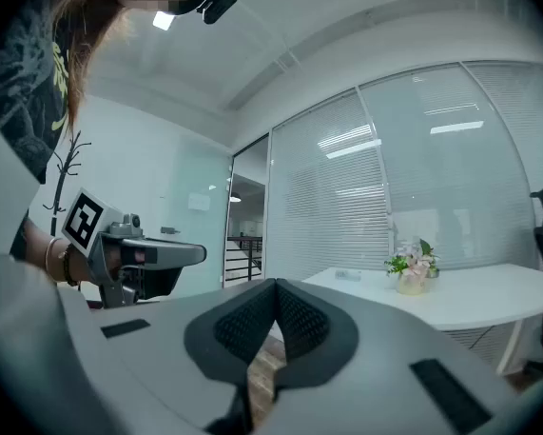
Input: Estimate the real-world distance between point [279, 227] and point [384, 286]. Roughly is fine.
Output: 100 cm
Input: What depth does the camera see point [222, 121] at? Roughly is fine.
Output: 228 cm
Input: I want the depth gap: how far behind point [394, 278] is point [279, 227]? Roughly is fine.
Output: 95 cm
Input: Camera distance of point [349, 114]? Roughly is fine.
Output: 98 cm
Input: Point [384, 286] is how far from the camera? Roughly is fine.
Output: 49 cm
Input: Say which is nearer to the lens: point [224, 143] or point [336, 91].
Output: point [336, 91]
